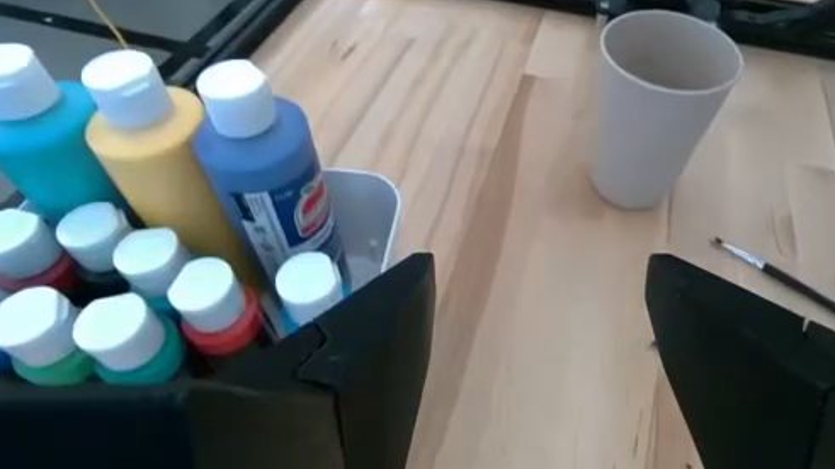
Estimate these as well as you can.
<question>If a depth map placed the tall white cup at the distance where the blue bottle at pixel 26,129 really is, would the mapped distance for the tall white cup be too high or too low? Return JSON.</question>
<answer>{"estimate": "too low"}</answer>
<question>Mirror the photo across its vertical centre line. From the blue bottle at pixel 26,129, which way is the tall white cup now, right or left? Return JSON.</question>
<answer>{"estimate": "left"}</answer>
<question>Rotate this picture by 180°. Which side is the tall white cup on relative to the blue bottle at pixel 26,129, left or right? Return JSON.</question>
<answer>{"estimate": "left"}</answer>
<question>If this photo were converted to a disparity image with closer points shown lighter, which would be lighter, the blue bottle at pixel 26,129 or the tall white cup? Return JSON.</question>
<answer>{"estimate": "the blue bottle"}</answer>
